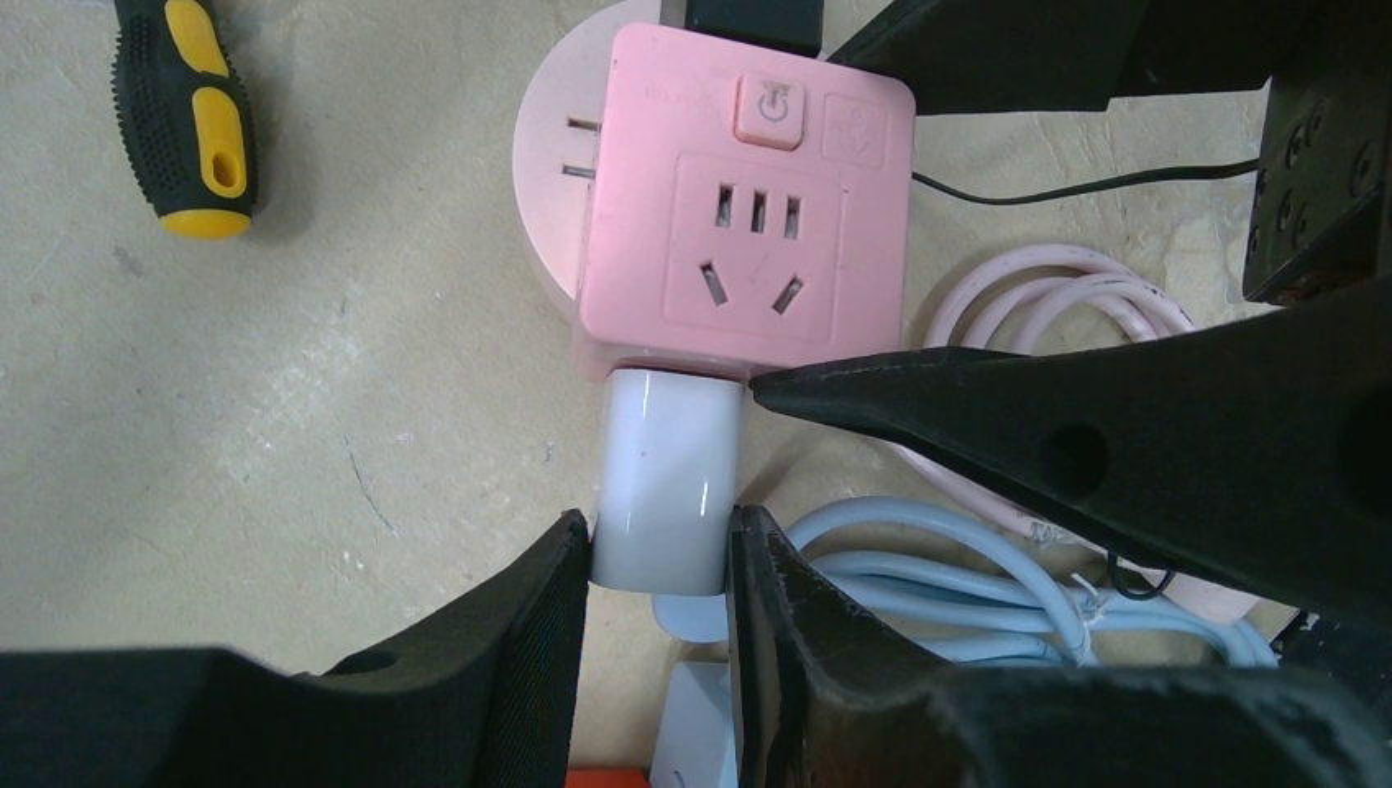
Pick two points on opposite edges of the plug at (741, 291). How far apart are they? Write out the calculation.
Physical size ≈ 10.2 cm
Opposite edges: (704, 595), (772, 51)
Size in the image = √((772 − 704)² + (595 − 51)²) = 548 px
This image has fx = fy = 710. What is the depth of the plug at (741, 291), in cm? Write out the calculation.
Distance = focal length × physical size ÷ size in the image = 710 × 10.2 ÷ 548 = 13.2 cm
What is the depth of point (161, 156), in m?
0.180
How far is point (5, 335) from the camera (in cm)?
20.8
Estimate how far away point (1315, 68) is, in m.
0.100
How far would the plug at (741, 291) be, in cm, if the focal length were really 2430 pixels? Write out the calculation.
Distance = focal length × physical size ÷ size in the image = 2430 × 10.2 ÷ 548 = 45.2 cm
